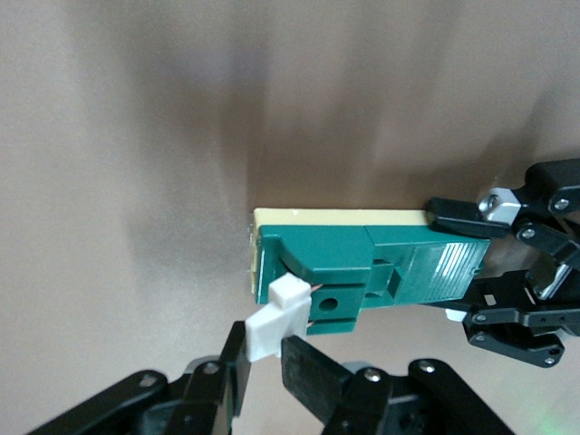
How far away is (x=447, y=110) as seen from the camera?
6.55 inches

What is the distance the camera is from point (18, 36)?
0.13 m

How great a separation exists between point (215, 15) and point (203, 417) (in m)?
0.14

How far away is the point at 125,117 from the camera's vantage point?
0.476 ft

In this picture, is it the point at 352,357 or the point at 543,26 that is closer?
the point at 543,26

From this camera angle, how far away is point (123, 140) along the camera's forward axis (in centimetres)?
15.0

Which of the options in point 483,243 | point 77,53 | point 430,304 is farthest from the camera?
point 430,304

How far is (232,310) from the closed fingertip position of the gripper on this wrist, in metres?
0.05

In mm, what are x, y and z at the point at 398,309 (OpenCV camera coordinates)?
(72, 61, 237)

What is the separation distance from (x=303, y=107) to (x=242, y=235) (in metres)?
0.07

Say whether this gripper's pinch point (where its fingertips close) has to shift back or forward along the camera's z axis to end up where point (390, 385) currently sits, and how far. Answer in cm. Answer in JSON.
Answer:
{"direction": "back", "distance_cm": 5.9}

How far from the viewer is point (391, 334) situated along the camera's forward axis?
0.821ft

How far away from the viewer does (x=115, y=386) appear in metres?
0.11

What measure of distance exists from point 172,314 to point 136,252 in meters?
0.05

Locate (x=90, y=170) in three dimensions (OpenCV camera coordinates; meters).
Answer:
(-0.089, -0.021, 0.154)

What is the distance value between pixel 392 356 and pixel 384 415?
188mm

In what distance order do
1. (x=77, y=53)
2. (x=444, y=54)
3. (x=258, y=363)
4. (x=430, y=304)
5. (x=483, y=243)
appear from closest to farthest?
(x=77, y=53)
(x=444, y=54)
(x=483, y=243)
(x=430, y=304)
(x=258, y=363)

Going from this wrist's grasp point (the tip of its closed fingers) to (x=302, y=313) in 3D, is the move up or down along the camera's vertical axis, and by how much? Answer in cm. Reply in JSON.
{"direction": "up", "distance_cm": 2.1}

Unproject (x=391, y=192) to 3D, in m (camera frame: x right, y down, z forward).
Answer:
(0.052, -0.014, 0.185)

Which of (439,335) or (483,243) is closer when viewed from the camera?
(483,243)

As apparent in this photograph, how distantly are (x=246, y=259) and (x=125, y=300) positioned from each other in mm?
72

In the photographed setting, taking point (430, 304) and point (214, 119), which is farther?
point (430, 304)

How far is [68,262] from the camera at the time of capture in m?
0.18

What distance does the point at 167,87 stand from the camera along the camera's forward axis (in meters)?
0.14

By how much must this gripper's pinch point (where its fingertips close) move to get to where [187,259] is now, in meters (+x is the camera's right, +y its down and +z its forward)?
(-0.045, -0.038, 0.023)

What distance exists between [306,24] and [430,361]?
0.13 m

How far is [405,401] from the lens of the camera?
0.10 metres
